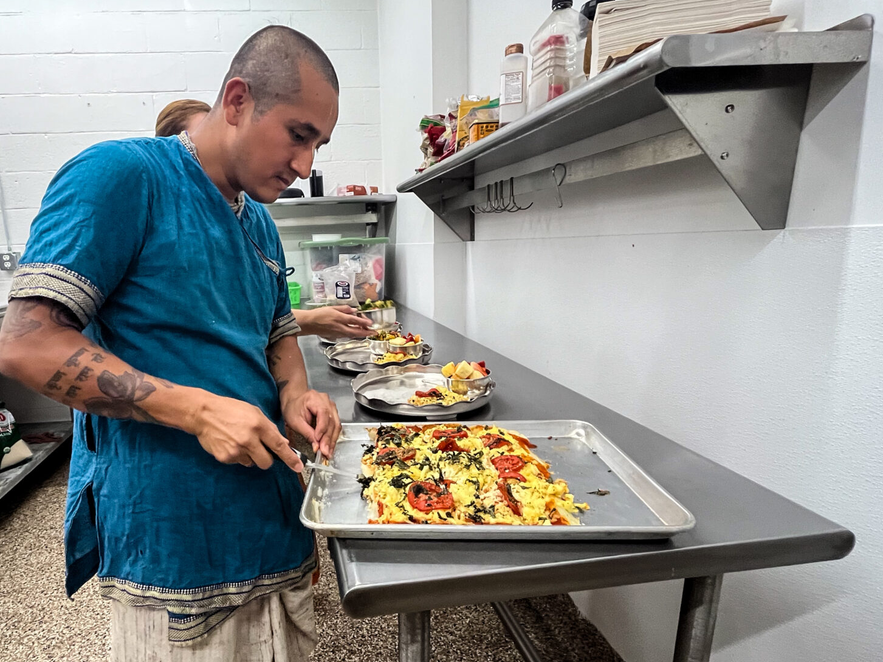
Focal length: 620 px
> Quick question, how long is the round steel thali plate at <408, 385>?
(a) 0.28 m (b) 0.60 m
(a)
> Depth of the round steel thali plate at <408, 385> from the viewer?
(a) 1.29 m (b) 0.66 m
(a)
